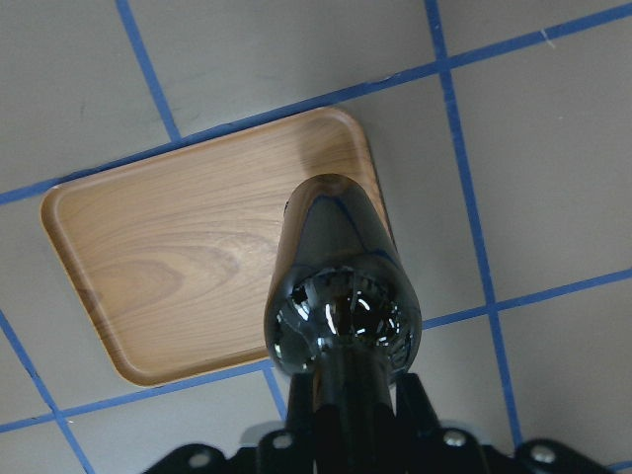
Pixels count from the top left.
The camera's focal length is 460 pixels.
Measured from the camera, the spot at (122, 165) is 40.9 centimetres away.
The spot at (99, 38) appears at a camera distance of 37.5 centimetres.
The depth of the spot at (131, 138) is 40.1 centimetres.
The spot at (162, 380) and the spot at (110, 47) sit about 32.5 centimetres from each other.
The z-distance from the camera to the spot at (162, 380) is 48.1 centimetres.
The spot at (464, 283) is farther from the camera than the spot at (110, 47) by 7.1 centimetres.
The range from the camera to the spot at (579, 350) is 47.5 centimetres.
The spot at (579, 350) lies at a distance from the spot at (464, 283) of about 14.9 centimetres.
